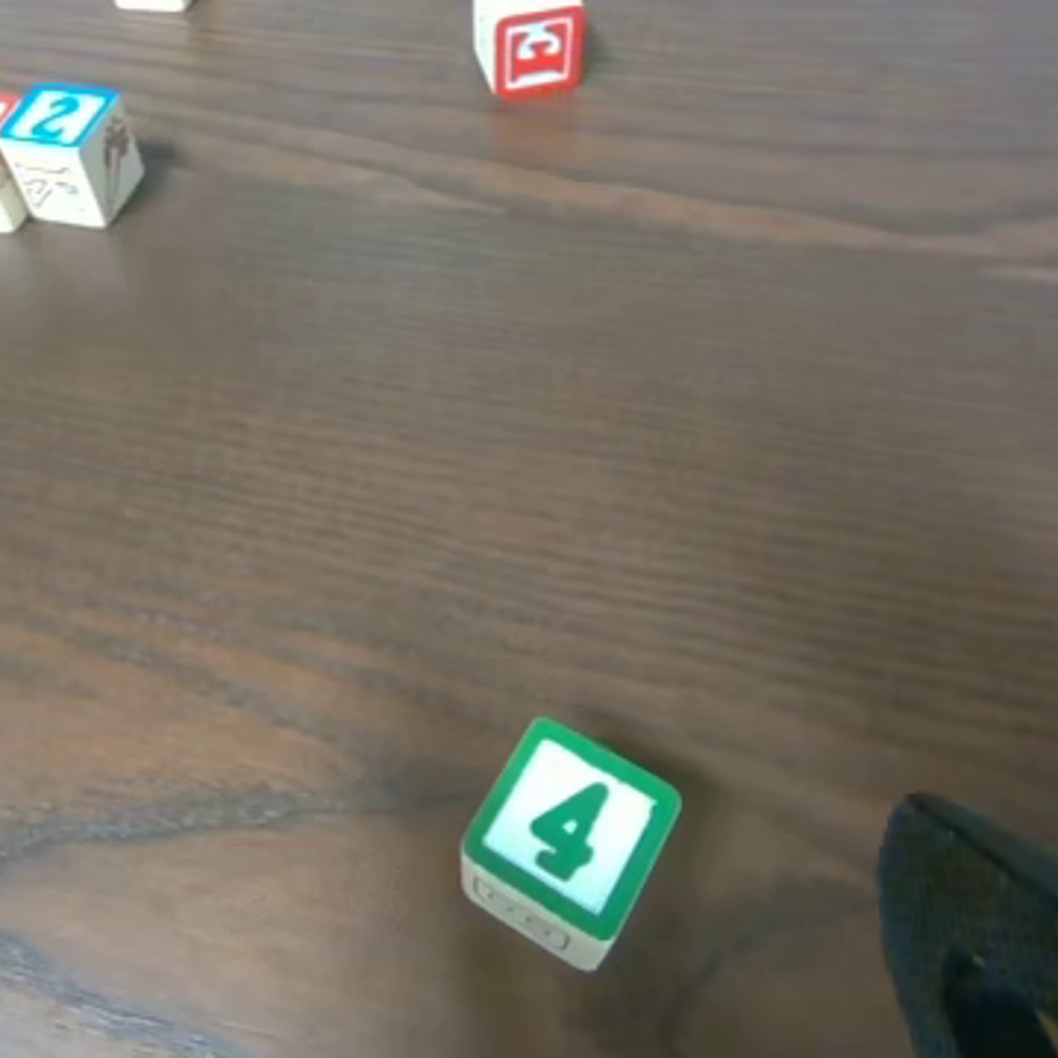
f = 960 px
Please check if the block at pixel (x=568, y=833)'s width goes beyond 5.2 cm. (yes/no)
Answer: no
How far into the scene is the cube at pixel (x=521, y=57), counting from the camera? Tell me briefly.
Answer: Close to 31.9 cm.
